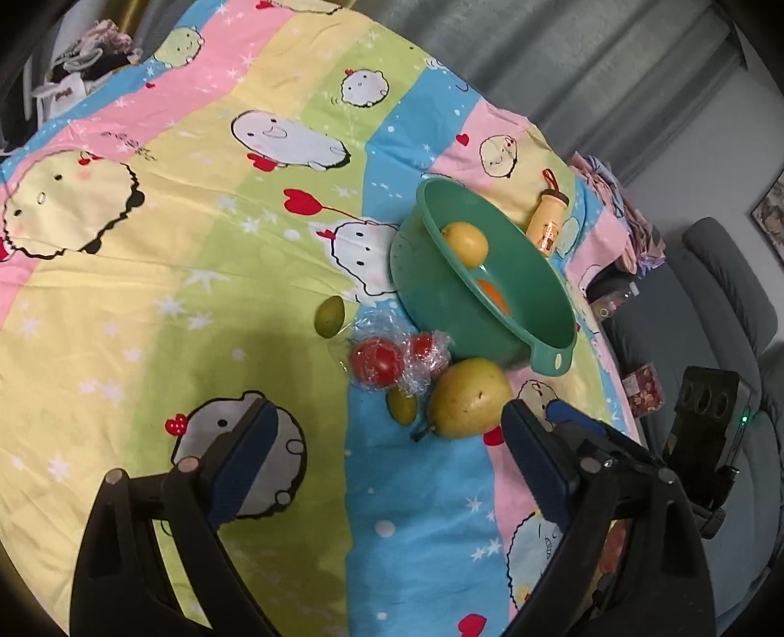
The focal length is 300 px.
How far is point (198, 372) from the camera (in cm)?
13.7
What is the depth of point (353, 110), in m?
0.402
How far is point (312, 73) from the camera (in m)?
0.343
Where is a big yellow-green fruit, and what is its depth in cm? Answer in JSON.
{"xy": [469, 397], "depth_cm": 18.0}
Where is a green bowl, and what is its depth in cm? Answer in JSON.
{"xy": [439, 293], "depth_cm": 21.2}
